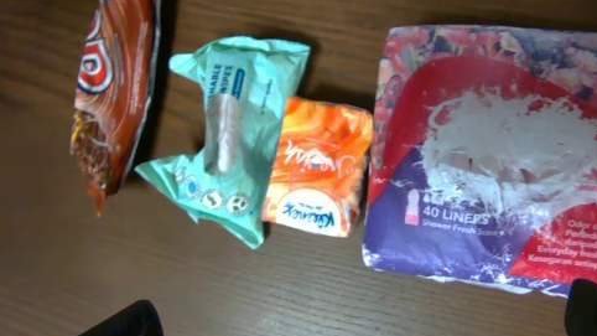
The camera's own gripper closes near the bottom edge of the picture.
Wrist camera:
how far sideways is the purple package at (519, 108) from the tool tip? 7.5 centimeters right, more or less.
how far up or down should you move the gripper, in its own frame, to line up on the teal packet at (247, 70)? It's 3.3 centimeters up.
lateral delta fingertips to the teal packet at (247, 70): Maybe 6.0 centimeters left.
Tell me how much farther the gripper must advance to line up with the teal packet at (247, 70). 16.0 centimeters ahead.
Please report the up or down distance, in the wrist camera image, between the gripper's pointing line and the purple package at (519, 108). Estimate: 2.5 centimeters up.
